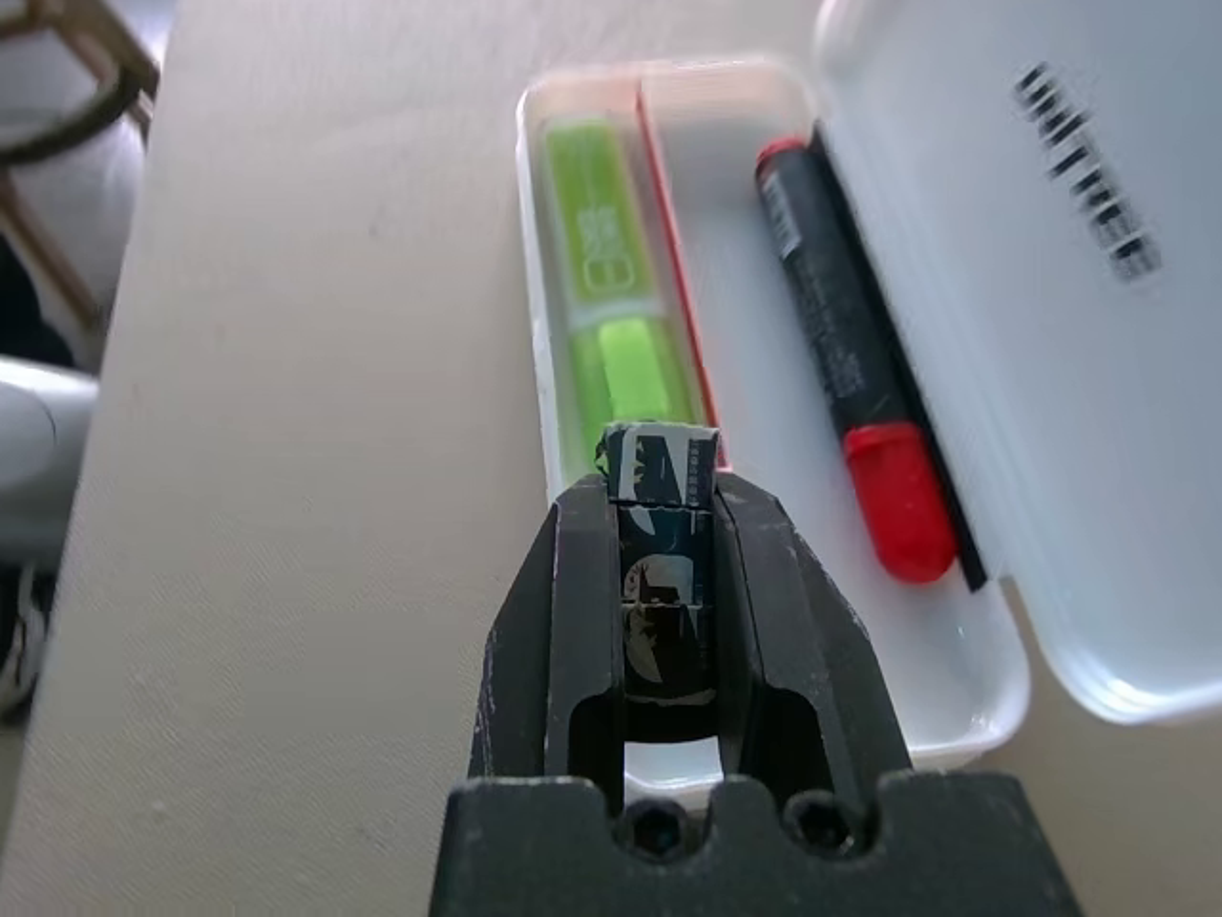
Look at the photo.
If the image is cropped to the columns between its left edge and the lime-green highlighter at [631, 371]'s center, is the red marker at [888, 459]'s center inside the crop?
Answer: No
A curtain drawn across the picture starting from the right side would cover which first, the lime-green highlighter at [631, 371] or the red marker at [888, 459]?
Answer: The red marker
